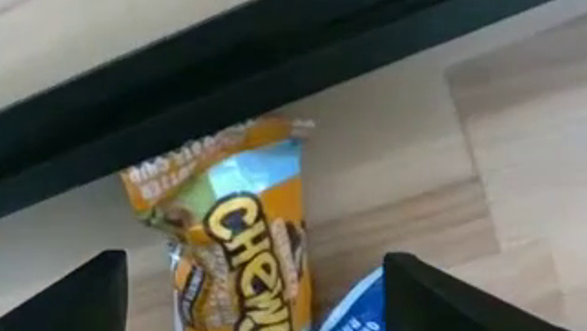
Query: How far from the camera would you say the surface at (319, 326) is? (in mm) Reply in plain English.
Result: Depth: 130 mm.
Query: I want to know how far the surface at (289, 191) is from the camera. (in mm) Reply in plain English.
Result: Estimated at 120 mm.
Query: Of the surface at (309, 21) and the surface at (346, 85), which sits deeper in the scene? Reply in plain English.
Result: The surface at (346, 85) is more distant.
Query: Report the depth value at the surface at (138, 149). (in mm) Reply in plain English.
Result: I'd estimate 112 mm.
